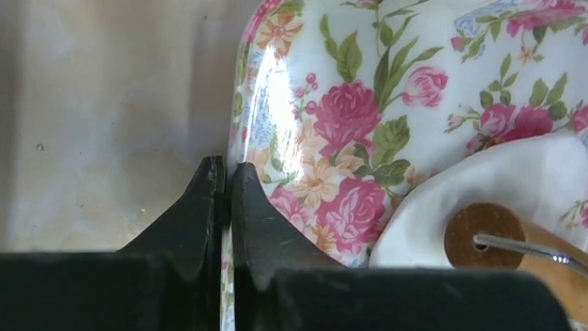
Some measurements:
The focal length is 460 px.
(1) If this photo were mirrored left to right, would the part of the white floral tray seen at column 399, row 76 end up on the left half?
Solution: yes
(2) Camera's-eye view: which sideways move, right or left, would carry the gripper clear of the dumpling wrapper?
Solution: left
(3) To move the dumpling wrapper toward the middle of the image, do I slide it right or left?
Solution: left
